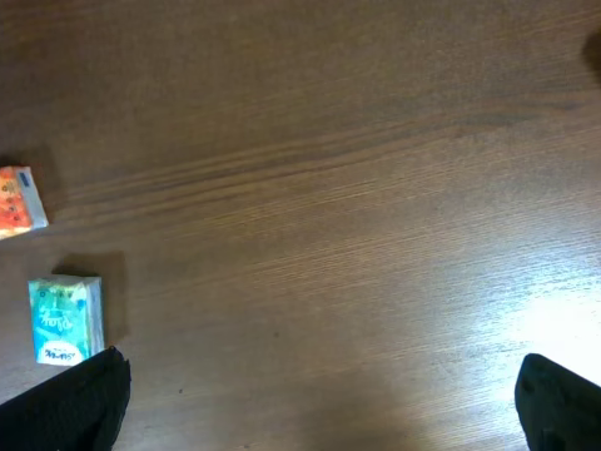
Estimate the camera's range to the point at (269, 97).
0.337m
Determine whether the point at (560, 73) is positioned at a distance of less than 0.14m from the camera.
No
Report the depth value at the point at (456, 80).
0.324m
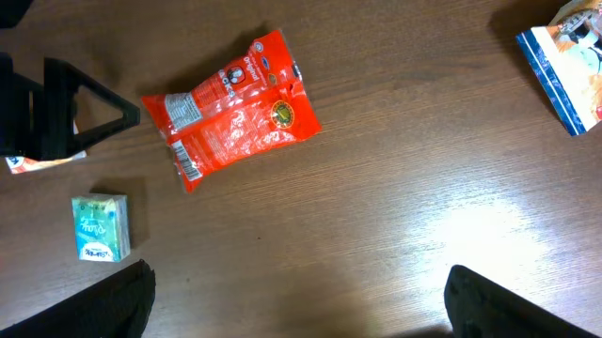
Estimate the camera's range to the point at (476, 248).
0.363m
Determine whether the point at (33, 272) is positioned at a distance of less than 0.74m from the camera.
Yes
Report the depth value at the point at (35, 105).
0.197m
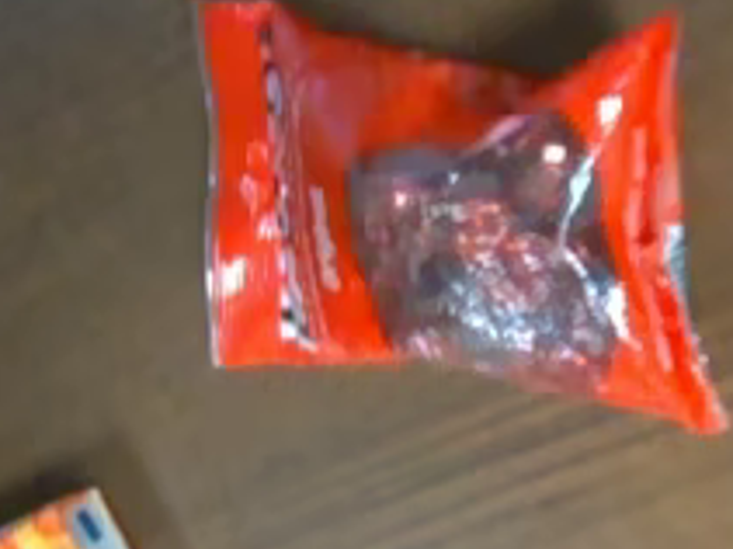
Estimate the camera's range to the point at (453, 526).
0.362m
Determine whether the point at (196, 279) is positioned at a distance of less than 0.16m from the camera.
No
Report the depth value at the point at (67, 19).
0.401m
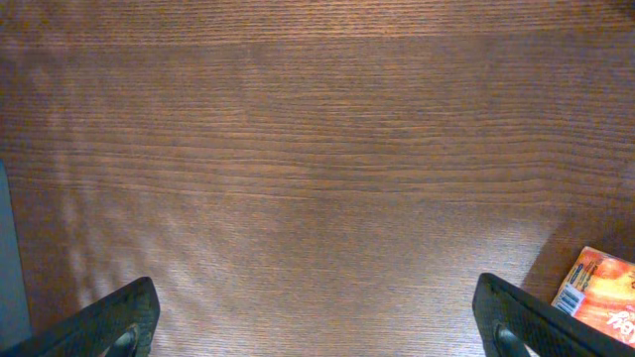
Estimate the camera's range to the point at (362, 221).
0.223m
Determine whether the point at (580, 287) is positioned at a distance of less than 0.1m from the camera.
No
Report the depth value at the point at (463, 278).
0.221m
